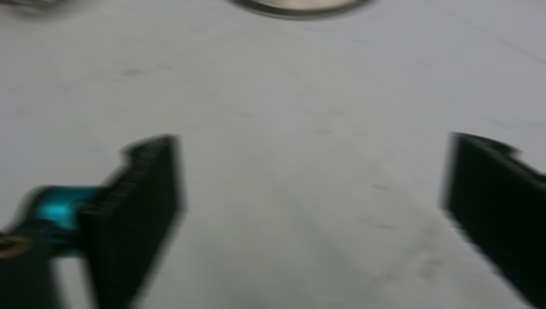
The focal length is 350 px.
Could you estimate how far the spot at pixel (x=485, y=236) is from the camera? 8.7 cm
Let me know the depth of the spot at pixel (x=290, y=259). 15.3 cm
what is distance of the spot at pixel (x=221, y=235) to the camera 16.0 cm
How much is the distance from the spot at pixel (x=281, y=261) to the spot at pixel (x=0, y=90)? 20.4 cm
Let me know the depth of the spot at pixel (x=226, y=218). 16.4 cm
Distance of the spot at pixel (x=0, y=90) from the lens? 21.8 cm
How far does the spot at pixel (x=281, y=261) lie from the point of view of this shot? 15.3 cm
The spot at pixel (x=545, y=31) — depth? 23.9 cm
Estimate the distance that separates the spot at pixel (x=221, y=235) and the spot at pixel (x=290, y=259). 3.2 cm
